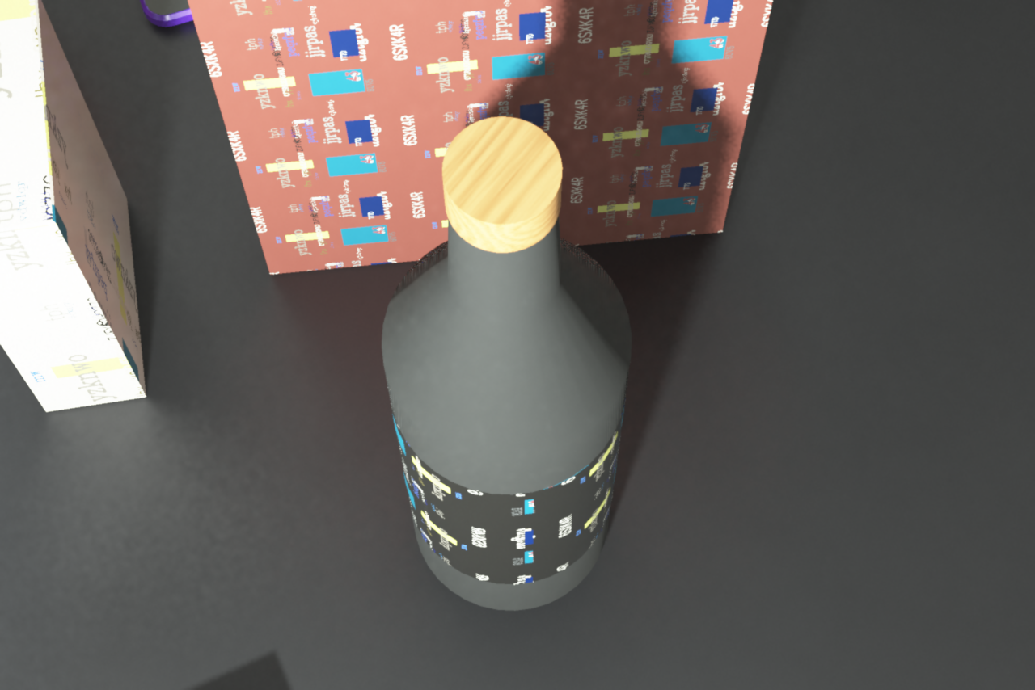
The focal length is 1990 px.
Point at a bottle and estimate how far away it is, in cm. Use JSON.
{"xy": [507, 379], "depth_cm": 56.5}
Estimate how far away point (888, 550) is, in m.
0.770
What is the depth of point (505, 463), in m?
0.593
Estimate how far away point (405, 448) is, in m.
0.641
